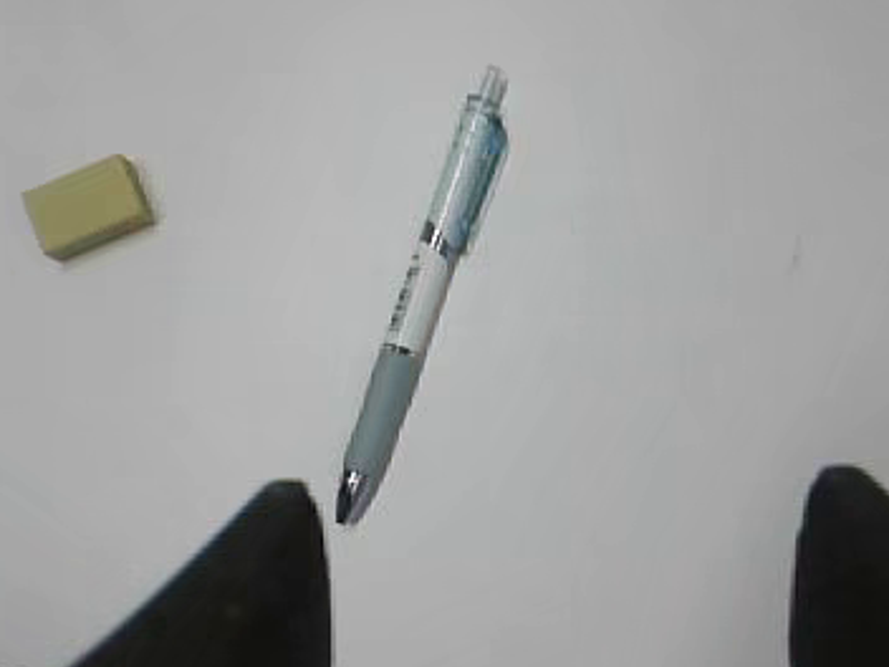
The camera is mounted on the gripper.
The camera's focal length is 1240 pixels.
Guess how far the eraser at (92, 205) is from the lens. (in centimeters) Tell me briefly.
The eraser at (92, 205) lies at roughly 37 cm from the camera.
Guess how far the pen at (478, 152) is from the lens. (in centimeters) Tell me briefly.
The pen at (478, 152) lies at roughly 38 cm from the camera.
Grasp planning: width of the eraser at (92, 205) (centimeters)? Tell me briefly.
To grasp the eraser at (92, 205), the gripper must open about 3 cm.
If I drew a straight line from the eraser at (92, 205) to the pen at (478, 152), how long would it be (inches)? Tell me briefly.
The Euclidean distance from the eraser at (92, 205) to the pen at (478, 152) measures 5 in.
